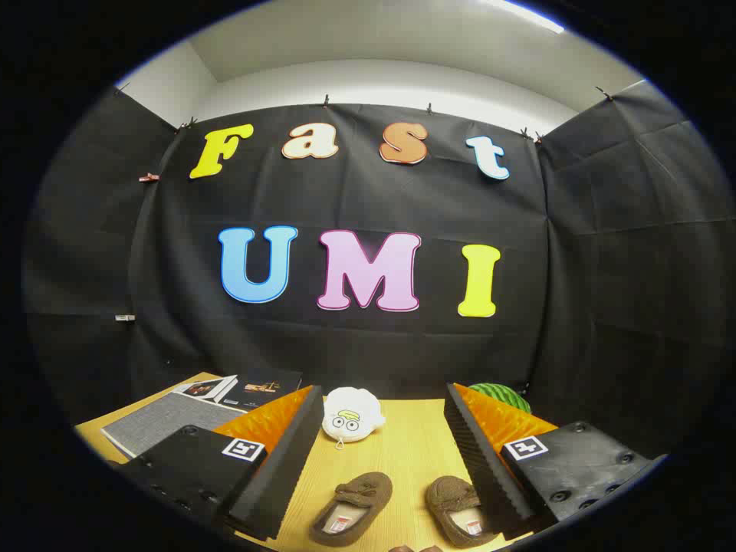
Q: How far is the spot at [556, 359] from me, looking through this camera, in cm? Tell me briefly.
A: That's 79.4 centimetres.
Q: Can you measure the spot at [472, 259] to the white plush toy near [351, 414], in cm? Tell me briefly.
A: Roughly 75.1 centimetres in a straight line.
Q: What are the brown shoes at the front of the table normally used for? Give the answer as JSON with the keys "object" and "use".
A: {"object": "brown shoes", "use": "wearing on the feet"}
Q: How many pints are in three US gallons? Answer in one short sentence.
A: There are 24 US pints in three US gallons.
Q: The white plush toy near [351, 414] is how far from the camera, in cm? Answer in a sentence.
A: The camera is 49.7 centimetres from the white plush toy near [351, 414].
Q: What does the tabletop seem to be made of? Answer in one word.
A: Wood
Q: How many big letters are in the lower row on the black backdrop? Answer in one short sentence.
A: There are three big letters in the lower row.
